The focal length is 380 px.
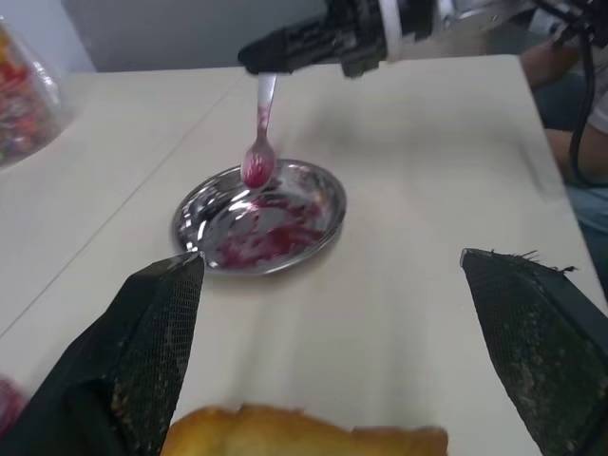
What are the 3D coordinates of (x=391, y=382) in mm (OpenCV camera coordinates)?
(47, 83, 207)

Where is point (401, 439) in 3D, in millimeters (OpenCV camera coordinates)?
(43, 94, 169)

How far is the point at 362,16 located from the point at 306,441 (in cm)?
26.1

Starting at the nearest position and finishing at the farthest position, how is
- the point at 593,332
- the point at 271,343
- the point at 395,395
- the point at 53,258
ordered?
1. the point at 593,332
2. the point at 395,395
3. the point at 271,343
4. the point at 53,258

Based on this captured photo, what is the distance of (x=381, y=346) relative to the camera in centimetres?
22.4

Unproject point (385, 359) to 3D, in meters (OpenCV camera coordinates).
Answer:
(0.046, 0.074, 0.218)

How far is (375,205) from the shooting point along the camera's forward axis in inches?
12.47

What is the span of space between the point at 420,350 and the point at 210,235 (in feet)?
0.601

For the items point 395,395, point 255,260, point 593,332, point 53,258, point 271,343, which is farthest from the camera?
point 53,258

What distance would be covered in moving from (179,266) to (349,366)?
16.1cm

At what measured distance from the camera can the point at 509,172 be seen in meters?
0.327

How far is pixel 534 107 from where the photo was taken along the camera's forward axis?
1.306 feet

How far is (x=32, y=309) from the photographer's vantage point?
0.948ft

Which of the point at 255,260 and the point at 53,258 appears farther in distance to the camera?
the point at 53,258

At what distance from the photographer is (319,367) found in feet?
0.722

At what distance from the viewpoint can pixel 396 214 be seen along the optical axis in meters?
0.305

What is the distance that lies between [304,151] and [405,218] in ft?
0.473

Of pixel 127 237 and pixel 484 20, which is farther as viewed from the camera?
pixel 127 237

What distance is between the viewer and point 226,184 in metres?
0.333

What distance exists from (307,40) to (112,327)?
0.261 m

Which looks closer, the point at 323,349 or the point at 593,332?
the point at 593,332

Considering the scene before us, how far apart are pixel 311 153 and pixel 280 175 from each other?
0.072m

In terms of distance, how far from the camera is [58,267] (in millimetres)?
320
